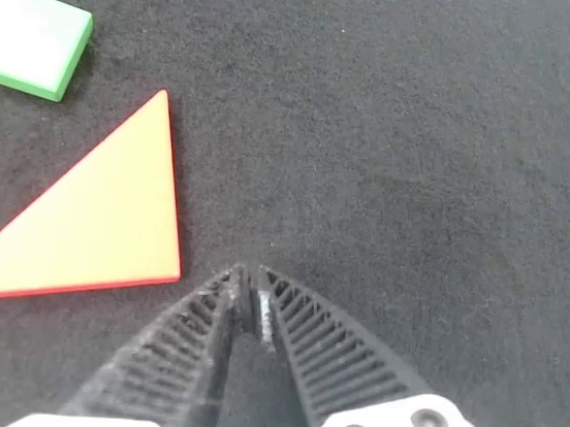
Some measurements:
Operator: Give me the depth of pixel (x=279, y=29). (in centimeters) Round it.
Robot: 19
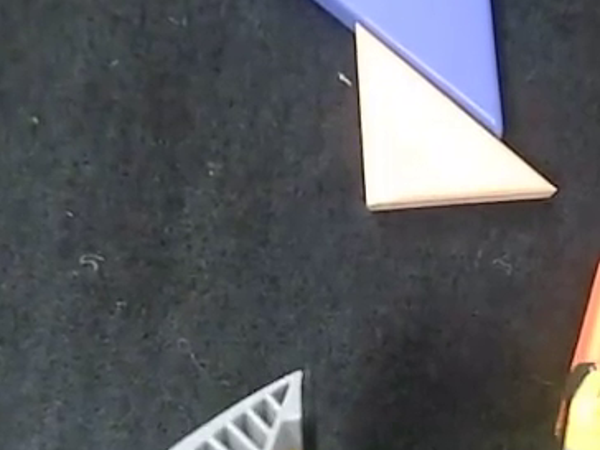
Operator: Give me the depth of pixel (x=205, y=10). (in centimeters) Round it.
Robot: 16
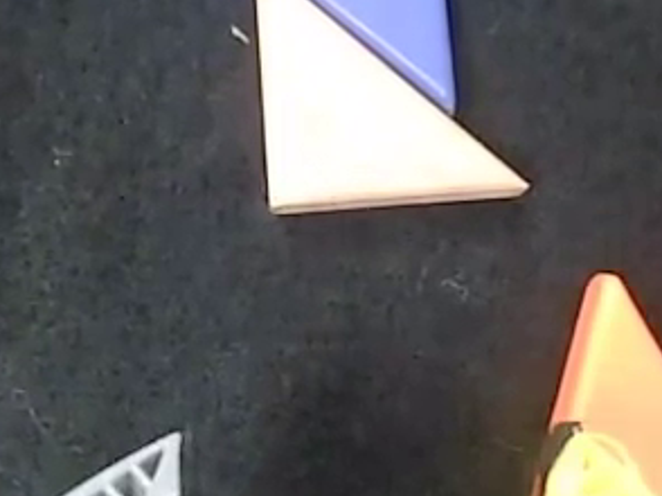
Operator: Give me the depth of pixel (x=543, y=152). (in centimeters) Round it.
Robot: 15
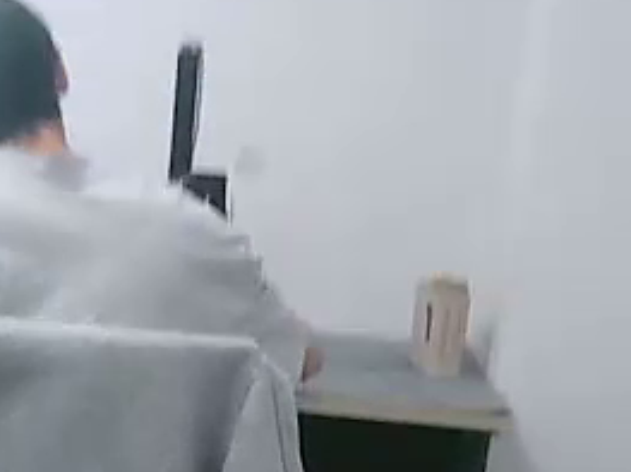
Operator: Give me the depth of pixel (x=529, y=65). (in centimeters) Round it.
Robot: 209
